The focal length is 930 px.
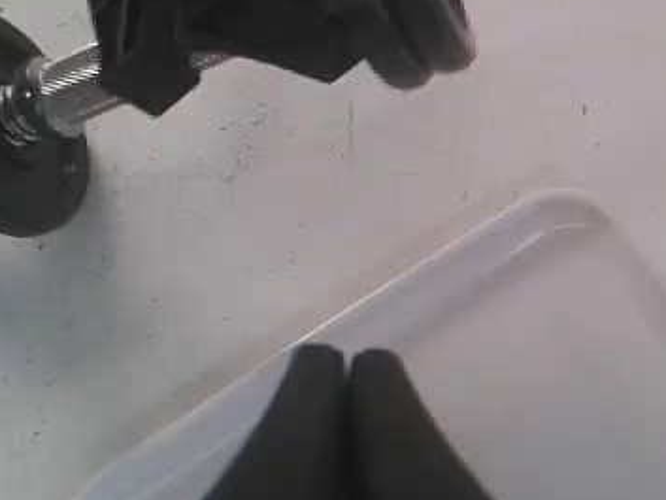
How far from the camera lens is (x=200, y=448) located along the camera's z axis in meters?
0.406

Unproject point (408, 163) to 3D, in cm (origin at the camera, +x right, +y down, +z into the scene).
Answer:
(3.7, -4.3, 45.6)

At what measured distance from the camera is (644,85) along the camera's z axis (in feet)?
1.542

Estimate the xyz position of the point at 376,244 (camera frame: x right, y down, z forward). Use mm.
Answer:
(21, -3, 440)

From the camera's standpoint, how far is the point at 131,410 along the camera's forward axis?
41.4 cm

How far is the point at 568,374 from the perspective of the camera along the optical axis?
0.414 metres

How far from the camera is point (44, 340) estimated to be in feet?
1.401

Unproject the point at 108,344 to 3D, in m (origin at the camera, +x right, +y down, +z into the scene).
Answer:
(-0.101, 0.042, 0.425)

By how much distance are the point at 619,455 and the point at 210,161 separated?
23.3 cm

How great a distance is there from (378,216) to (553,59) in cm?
12.8

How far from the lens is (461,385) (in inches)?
16.28

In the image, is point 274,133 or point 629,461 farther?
point 274,133

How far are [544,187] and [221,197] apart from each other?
0.157m

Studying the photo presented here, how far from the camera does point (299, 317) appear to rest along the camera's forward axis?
1.403ft

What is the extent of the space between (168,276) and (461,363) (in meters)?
0.141

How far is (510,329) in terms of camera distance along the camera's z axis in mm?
422

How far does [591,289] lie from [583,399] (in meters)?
0.052

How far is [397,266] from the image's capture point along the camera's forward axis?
435 mm

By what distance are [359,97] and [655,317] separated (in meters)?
0.179
